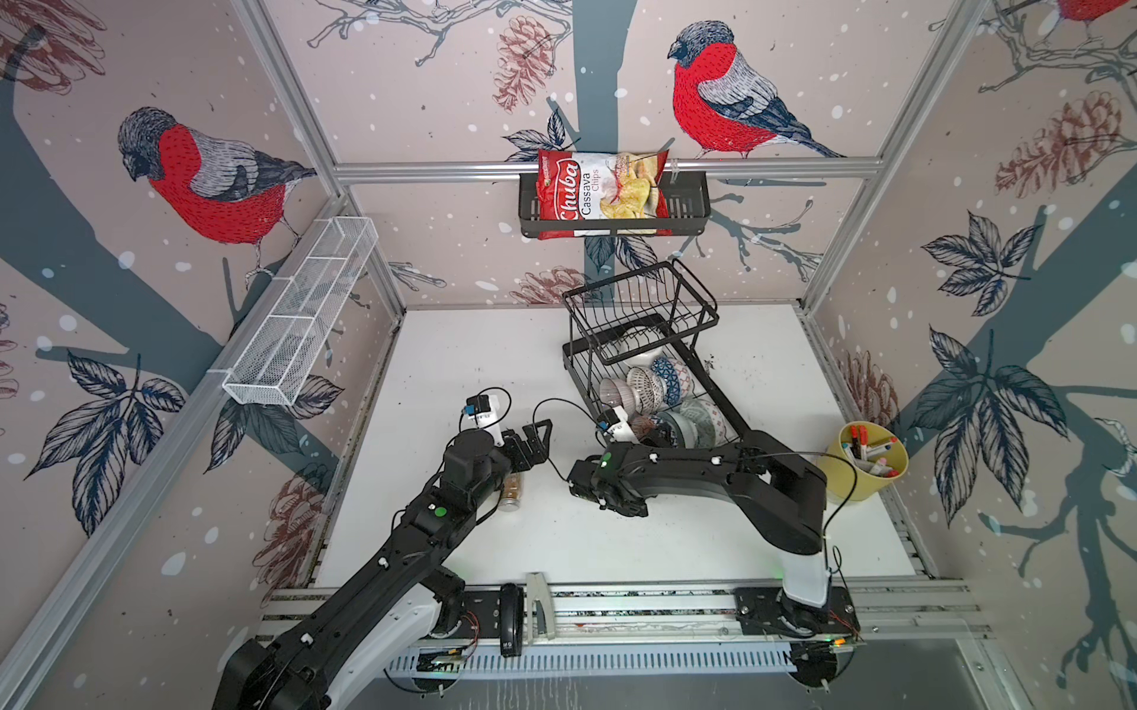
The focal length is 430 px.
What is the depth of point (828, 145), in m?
0.929
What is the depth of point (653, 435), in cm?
75.0
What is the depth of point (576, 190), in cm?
89.7
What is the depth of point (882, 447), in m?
0.814
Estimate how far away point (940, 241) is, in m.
0.805
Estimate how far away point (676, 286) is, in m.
0.982
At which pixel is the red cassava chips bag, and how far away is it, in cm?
(572, 185), 88.9 cm
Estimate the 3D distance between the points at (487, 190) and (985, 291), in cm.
98.0
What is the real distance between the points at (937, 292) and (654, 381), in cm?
55.5
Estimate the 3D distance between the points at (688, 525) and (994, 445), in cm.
52.6
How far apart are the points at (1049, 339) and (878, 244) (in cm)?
42.6
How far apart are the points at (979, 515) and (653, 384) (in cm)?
59.9
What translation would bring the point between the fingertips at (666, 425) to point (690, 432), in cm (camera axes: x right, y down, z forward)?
5.8, 2.1, 4.1
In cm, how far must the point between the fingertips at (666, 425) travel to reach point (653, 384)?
11.2
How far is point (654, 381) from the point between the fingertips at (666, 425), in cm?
11.9
